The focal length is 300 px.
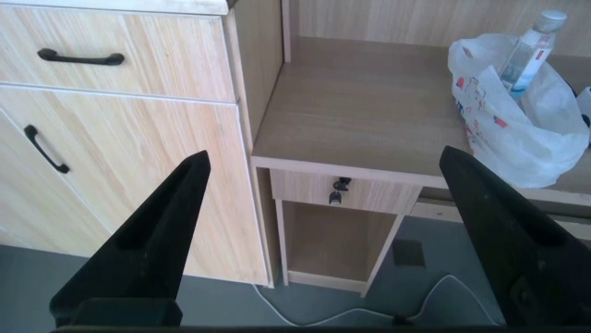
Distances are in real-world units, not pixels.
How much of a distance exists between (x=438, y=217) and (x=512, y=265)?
585 mm

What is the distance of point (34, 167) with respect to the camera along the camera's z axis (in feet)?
2.382

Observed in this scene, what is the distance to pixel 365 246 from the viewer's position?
106.2 cm

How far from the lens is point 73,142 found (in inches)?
24.30

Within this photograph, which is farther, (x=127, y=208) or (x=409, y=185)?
(x=127, y=208)

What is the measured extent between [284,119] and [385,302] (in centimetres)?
79.6

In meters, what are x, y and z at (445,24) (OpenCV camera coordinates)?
(0.372, -0.373, 0.750)

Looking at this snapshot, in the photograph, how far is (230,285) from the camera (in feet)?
3.687

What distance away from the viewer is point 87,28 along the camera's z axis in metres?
0.412

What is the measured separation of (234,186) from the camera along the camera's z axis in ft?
2.083

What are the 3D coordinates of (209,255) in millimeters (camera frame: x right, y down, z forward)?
(-269, 253, 930)

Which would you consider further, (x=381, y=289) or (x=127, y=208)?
(x=381, y=289)

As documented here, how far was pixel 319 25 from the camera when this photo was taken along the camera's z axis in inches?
31.36

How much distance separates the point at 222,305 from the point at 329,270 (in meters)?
0.408

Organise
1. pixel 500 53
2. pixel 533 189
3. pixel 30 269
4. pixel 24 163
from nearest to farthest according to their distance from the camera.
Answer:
1. pixel 533 189
2. pixel 500 53
3. pixel 24 163
4. pixel 30 269

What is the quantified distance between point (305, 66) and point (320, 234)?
609 millimetres

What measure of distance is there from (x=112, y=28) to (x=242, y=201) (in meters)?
0.392

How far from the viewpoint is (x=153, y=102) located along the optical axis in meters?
0.494

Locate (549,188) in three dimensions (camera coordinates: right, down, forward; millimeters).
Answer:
(419, 24, 499)

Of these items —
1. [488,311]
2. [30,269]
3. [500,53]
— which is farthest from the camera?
[30,269]

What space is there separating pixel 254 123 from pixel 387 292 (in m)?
0.845

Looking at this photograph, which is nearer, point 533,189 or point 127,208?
point 533,189

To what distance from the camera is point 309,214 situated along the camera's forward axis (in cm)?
115.0
